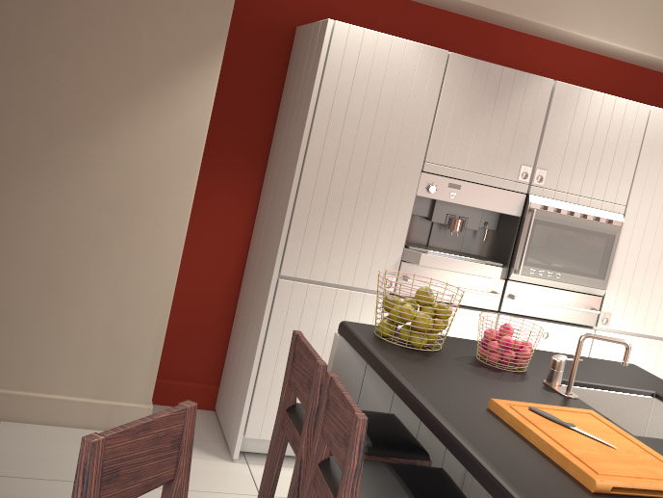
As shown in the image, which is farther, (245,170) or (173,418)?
(245,170)

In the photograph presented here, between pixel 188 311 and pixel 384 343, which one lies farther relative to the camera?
pixel 188 311

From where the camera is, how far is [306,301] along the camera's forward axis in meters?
4.34

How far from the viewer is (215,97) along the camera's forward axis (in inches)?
187

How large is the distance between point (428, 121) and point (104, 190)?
5.44 ft

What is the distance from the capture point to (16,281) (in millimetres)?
4253

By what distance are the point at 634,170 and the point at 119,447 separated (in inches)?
143

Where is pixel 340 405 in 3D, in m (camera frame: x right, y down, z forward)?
(0.03, 0.45, 2.50)

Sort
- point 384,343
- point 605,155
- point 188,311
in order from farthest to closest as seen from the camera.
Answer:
point 188,311 → point 605,155 → point 384,343

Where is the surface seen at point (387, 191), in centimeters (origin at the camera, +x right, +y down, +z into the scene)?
(29, -29, 434)

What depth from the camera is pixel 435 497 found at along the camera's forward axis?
2511 mm

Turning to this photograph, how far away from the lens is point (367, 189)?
14.1 ft

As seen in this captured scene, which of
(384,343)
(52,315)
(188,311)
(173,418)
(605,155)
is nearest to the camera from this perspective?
(173,418)

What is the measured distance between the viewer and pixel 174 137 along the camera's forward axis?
4.31m

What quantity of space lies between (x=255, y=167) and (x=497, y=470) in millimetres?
3076

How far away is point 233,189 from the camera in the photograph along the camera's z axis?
16.0 feet

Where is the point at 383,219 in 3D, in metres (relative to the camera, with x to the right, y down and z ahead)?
(0.27, -0.15, 4.36)

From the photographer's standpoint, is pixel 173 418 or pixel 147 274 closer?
pixel 173 418

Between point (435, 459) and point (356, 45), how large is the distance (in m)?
1.98

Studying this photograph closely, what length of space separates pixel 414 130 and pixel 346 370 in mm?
1466

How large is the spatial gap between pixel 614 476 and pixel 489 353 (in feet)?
3.47

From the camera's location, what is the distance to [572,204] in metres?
4.62

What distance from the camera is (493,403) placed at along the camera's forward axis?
2587 millimetres
